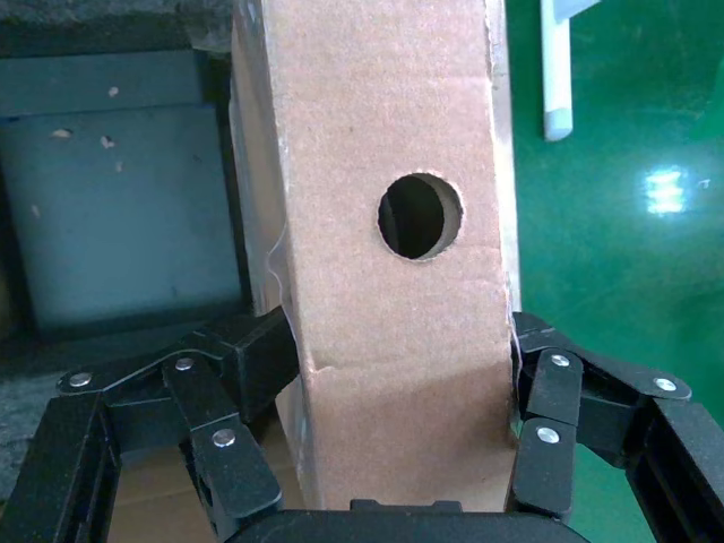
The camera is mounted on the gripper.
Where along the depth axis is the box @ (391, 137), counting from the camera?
4.3 inches
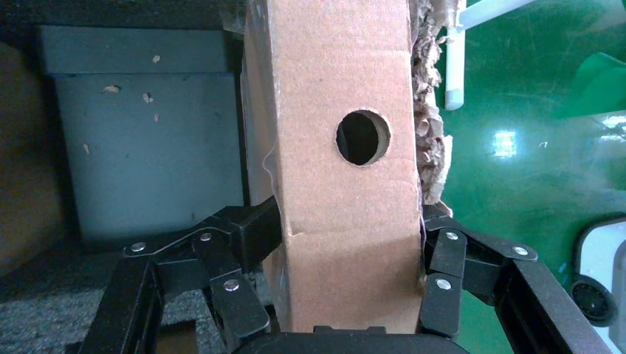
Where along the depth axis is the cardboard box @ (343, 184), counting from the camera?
4.4 inches
